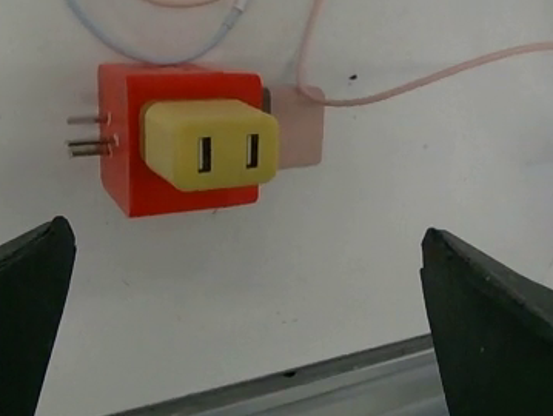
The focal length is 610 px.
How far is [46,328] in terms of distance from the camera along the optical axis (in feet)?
0.443

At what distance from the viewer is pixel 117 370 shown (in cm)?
33.2

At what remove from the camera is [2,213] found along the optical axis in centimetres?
27.9

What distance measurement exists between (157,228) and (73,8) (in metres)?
0.117

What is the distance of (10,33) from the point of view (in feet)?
0.845

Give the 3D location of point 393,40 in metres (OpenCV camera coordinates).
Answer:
(0.069, -0.099, 0.351)

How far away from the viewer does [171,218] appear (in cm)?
31.9

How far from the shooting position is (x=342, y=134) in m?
0.354

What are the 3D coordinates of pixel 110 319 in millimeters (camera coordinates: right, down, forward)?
(-88, 58, 321)

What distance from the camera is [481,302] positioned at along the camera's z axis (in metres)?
0.109

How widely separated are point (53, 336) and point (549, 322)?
105 millimetres

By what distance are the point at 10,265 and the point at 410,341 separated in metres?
0.362

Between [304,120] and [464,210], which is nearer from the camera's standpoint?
[304,120]

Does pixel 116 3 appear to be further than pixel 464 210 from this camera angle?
No

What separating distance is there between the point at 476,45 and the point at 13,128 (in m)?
0.281

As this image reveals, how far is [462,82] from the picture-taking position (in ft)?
1.263

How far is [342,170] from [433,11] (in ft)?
0.364

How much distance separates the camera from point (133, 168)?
0.239 m

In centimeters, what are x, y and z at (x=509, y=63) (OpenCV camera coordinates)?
(15.6, -9.7, 39.9)

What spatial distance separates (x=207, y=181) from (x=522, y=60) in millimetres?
289

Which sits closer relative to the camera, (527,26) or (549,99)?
(527,26)

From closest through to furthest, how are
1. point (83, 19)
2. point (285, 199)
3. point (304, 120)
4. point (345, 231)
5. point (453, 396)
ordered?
point (453, 396) → point (83, 19) → point (304, 120) → point (285, 199) → point (345, 231)

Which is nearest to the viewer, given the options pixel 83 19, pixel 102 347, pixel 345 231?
pixel 83 19
